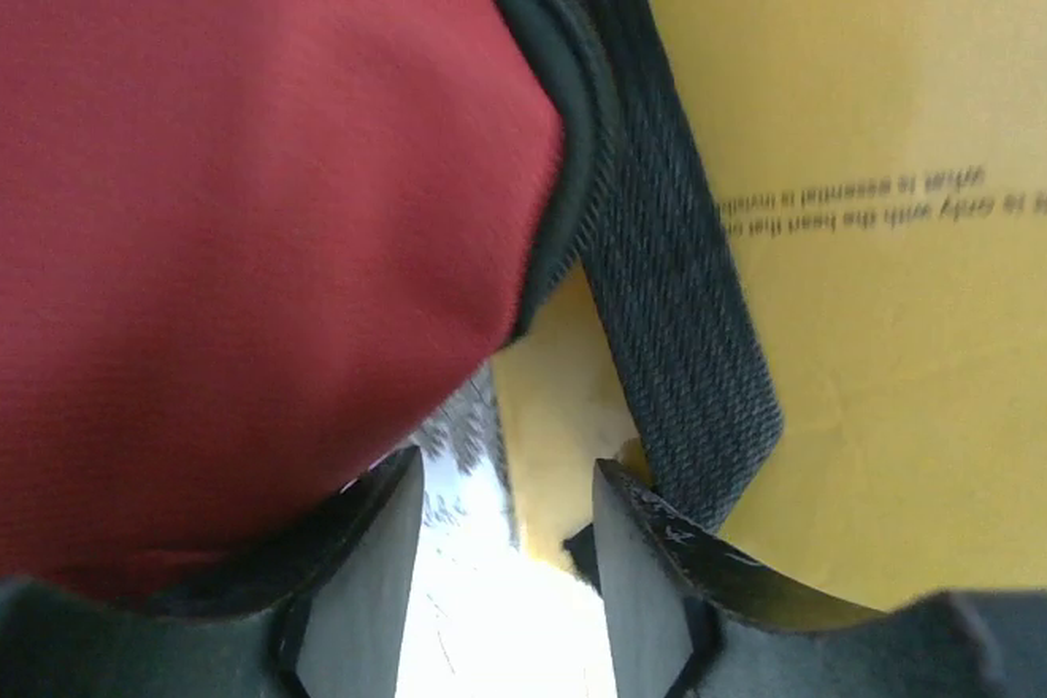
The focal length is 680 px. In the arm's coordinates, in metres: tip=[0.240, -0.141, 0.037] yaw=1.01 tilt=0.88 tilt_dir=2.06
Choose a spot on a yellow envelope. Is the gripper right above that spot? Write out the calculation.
Yellow envelope: at (941, 138)
Going straight down, the gripper lands at: (444, 447)
Offset right in the picture ≈ 0.103 m
Offset up in the picture ≈ 0.077 m
Picture right, in the arm's axes = (cos(yaw), sin(yaw)) = (cos(1.01), sin(1.01)) = (0.532, 0.847)
Picture up, in the arm's axes = (-sin(yaw), cos(yaw)) = (-0.847, 0.532)
Move = offset right × picture right + offset up × picture up = 0.103 × (0.532, 0.847) + 0.077 × (-0.847, 0.532) = (-0.010, 0.128) m
Goal = tip + move = (0.240, -0.141) + (-0.010, 0.128) = (0.230, -0.013) m
Distance to move = √((-0.010)² + 0.128²) = 0.128 m
Lined up (within 0.02 m)? 0.128 ≥ 0.02, so no
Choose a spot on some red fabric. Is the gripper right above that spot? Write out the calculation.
Red fabric: at (189, 199)
Going straight down, the gripper lands at: (444, 447)
Offset right in the picture ≈ -0.060 m
Offset up in the picture ≈ 0.054 m
Picture right, in the arm's axes = (cos(yaw), sin(yaw)) = (cos(1.01), sin(1.01)) = (0.532, 0.847)
Picture up, in the arm's axes = (-sin(yaw), cos(yaw)) = (-0.847, 0.532)
Move = offset right × picture right + offset up × picture up = -0.060 × (0.532, 0.847) + 0.054 × (-0.847, 0.532) = (-0.078, -0.022) m
Goal = tip + move = (0.240, -0.141) + (-0.078, -0.022) = (0.162, -0.163) m
Distance to move = √((-0.078)² + (-0.022)²) = 0.081 m
Lined up (within 0.02 m)? 0.081 ≥ 0.02, so no
